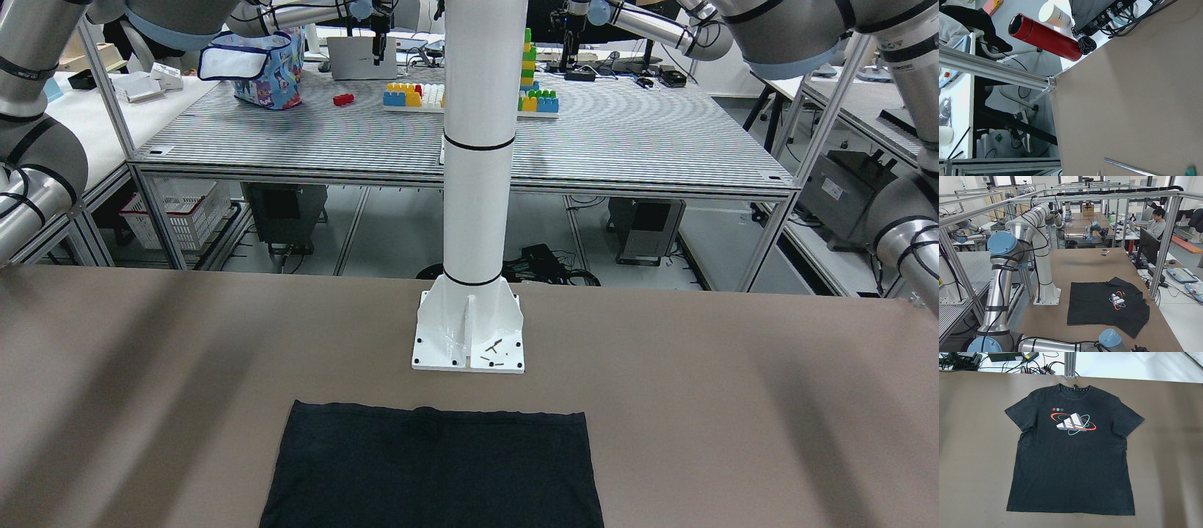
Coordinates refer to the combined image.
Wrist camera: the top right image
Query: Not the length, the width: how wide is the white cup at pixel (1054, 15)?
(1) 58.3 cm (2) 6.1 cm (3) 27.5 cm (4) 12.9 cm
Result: (2) 6.1 cm
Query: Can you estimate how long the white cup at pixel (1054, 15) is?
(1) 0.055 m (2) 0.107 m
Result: (2) 0.107 m
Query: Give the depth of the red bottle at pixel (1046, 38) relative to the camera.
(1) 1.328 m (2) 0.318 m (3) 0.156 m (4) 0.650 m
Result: (4) 0.650 m
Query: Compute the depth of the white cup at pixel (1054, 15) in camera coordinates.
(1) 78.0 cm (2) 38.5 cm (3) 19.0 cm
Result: (1) 78.0 cm
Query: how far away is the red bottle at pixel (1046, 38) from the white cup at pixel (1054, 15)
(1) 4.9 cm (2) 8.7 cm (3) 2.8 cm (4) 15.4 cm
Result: (4) 15.4 cm
